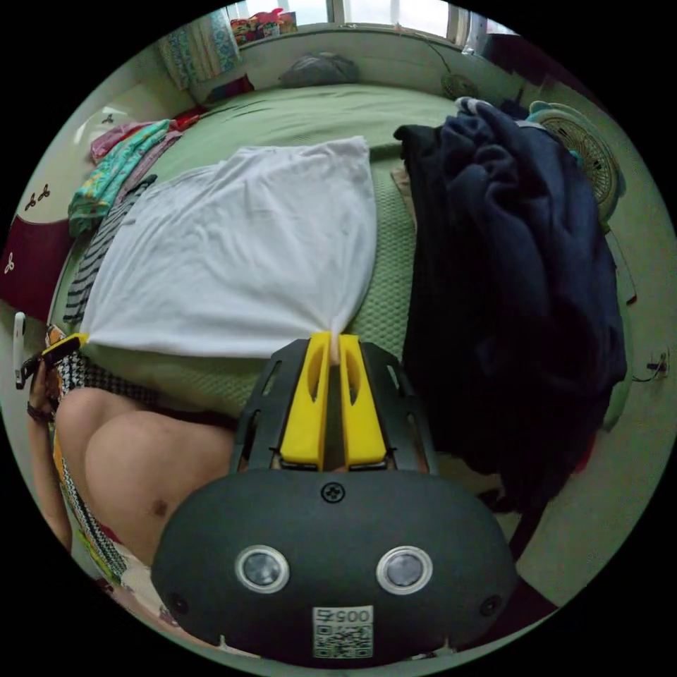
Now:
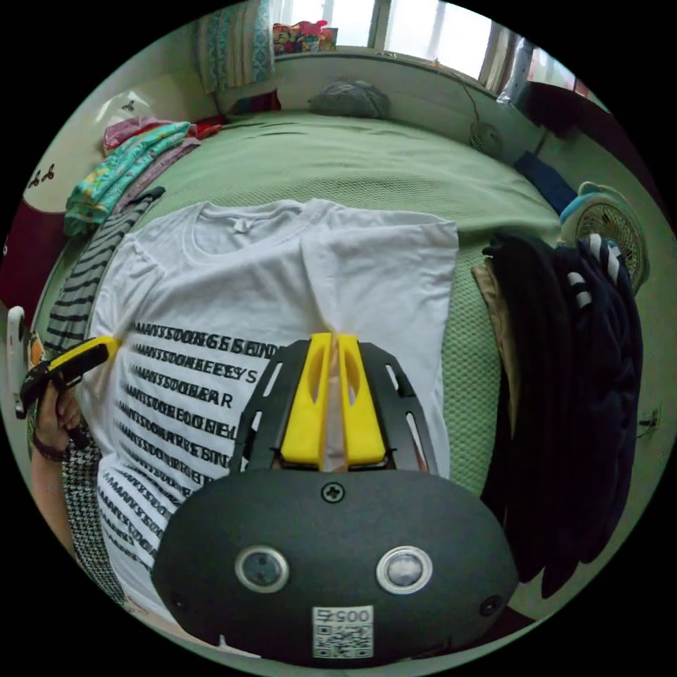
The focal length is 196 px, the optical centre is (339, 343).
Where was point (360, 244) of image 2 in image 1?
[291, 171]
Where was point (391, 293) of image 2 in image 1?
[309, 194]
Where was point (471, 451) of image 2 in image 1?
[382, 297]
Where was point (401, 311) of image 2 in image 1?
[315, 202]
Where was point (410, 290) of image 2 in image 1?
[324, 190]
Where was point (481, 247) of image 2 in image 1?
[406, 157]
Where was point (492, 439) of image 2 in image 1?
[410, 291]
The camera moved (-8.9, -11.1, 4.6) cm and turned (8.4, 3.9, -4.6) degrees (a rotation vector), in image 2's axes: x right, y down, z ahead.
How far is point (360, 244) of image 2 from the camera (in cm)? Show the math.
Match in image 1: (291, 171)
Lens distortion: too large to triangulate
Estimated depth ≈ 19.9 cm
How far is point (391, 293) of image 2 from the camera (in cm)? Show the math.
Match in image 1: (309, 194)
Lens distortion: too large to triangulate
Estimated depth ≈ 18.4 cm
